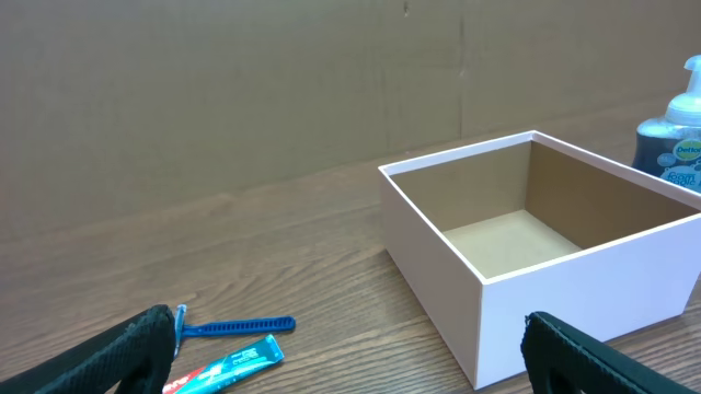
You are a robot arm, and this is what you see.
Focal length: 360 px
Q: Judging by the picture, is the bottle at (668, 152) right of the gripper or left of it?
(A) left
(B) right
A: (B) right
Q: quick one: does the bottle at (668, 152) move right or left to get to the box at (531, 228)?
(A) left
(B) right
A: (A) left
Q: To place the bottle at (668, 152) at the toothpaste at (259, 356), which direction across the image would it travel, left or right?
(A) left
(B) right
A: (A) left
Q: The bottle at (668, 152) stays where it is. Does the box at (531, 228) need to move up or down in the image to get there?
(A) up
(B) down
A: (A) up
